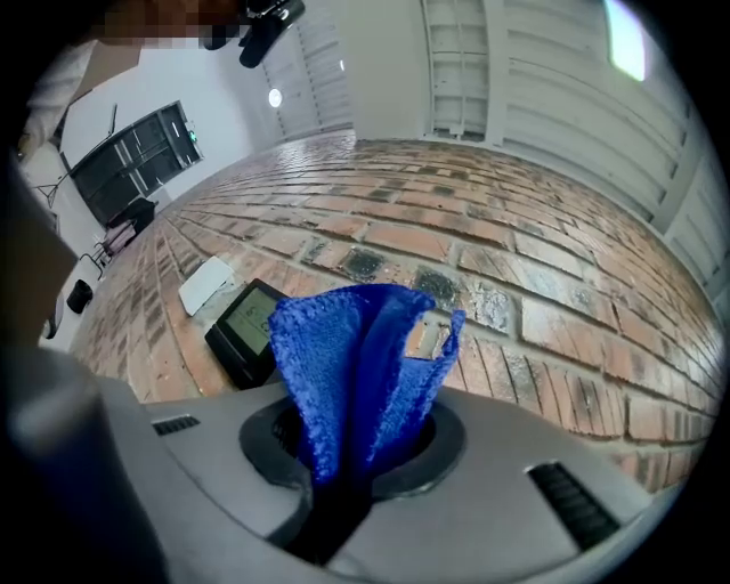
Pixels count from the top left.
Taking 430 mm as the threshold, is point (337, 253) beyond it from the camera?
No.

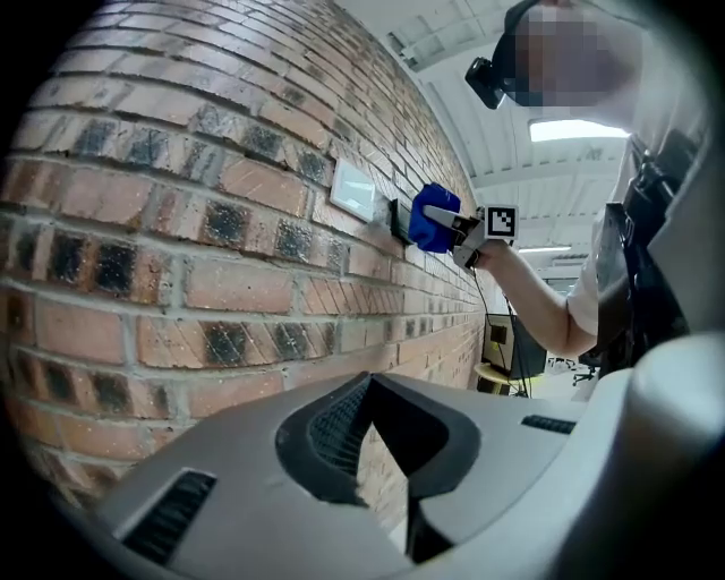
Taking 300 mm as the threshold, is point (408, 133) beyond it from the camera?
Yes.

